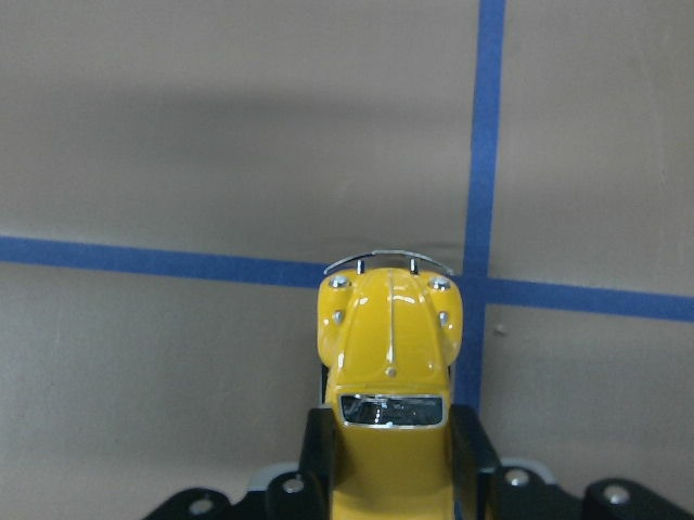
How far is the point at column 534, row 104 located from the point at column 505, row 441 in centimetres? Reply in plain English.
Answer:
The point at column 534, row 104 and the point at column 505, row 441 are 13.3 centimetres apart.
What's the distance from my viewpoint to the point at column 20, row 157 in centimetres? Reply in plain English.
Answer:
The estimated depth of the point at column 20, row 157 from the camera is 19.5 centimetres.
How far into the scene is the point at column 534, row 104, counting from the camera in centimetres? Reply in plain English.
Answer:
From the lens, the point at column 534, row 104 is about 20.0 centimetres away.
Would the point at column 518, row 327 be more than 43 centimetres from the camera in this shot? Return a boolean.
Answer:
False
